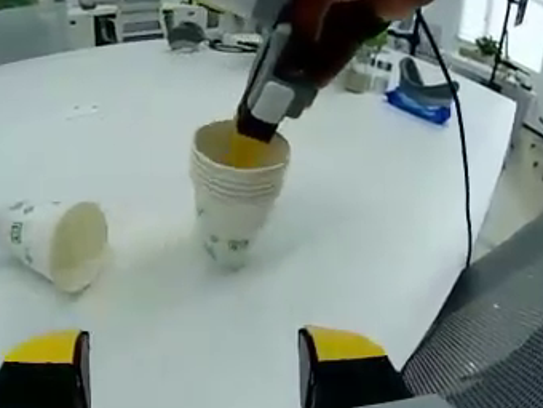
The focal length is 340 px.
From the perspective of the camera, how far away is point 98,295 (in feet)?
0.794

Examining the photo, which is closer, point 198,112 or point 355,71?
point 198,112

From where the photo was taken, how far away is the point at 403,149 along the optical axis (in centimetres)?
58.3

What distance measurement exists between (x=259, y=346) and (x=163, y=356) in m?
0.071

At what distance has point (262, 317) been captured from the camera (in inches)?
10.31

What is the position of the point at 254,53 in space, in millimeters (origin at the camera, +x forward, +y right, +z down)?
(1073, -41, -507)

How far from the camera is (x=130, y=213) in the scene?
1.079 ft

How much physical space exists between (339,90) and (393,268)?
24.07 inches

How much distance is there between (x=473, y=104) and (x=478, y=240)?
0.931 metres

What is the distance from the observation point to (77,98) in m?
0.566

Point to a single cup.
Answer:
(56, 244)

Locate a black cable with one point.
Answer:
(465,160)

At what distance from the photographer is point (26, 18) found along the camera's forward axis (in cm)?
76.1

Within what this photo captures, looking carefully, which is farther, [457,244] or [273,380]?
[457,244]

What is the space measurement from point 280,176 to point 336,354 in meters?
0.171

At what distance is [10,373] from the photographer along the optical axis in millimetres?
62

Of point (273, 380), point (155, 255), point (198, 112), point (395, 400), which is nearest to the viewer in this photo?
point (395, 400)

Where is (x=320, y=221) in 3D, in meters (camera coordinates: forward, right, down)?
(0.374, 0.055, 0.020)

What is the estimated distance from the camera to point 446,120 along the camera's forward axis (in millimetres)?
756
